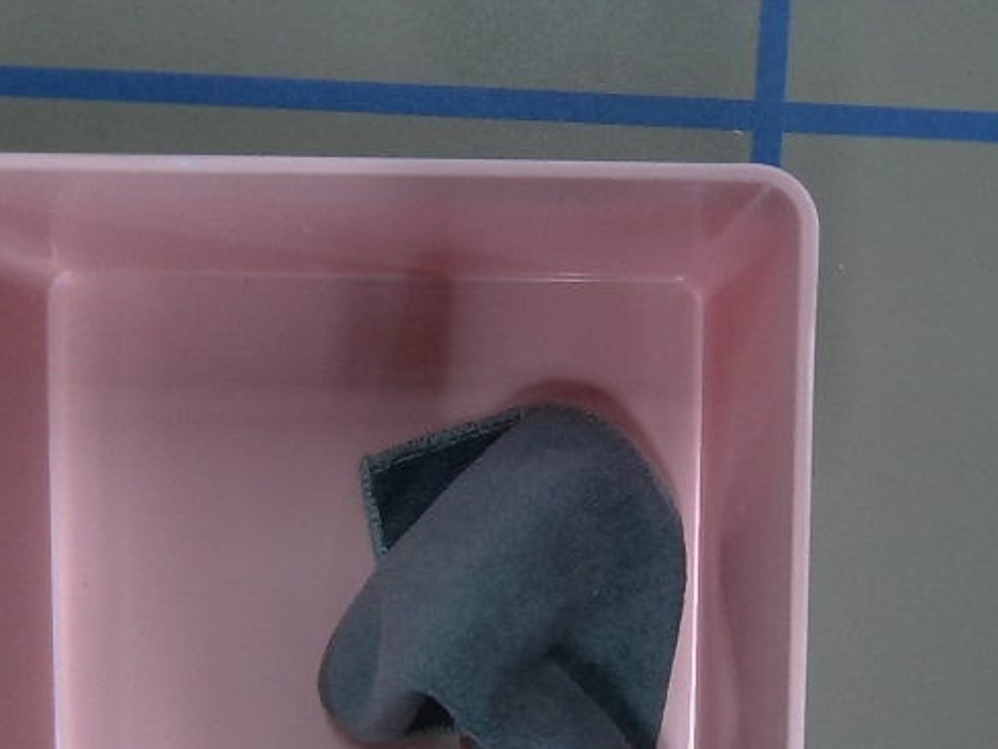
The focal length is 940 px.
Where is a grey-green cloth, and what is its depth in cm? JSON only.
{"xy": [515, 617], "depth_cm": 27.1}
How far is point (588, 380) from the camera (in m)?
0.325
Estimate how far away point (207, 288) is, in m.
0.322
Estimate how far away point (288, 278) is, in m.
0.321
